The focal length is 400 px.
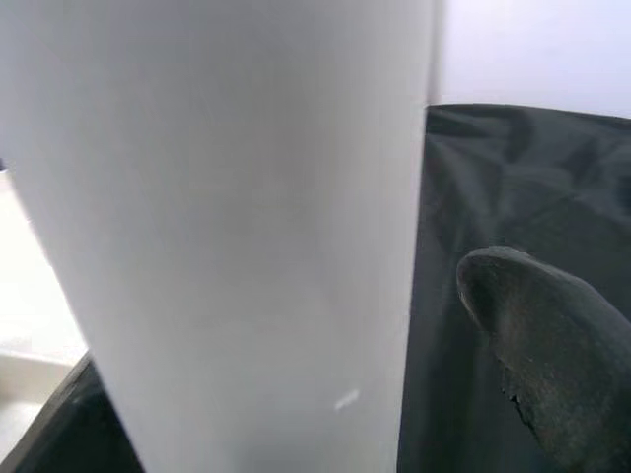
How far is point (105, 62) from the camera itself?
0.187 feet

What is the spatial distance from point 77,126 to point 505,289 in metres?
0.081

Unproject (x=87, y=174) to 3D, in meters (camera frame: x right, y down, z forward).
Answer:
(-0.036, -0.009, 0.063)

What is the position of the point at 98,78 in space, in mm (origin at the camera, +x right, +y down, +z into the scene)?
(-32, -22, 58)

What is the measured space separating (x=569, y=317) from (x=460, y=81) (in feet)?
1.750

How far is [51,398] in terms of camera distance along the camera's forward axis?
6.3 centimetres

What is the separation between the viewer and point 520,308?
0.255ft

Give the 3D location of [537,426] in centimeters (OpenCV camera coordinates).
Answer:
(4.1, 3.6, 7.4)

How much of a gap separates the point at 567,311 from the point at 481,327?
0.025 m

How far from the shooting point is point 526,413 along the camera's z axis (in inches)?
2.94

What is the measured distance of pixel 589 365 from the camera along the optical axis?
0.212 ft

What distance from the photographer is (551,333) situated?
0.070 metres

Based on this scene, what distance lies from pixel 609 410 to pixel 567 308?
0.016m

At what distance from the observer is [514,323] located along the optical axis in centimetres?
7.8

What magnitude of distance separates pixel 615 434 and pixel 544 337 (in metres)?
0.016

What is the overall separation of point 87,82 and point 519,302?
8.4 centimetres

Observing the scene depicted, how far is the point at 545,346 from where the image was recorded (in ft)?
0.233

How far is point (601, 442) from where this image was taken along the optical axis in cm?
6.2
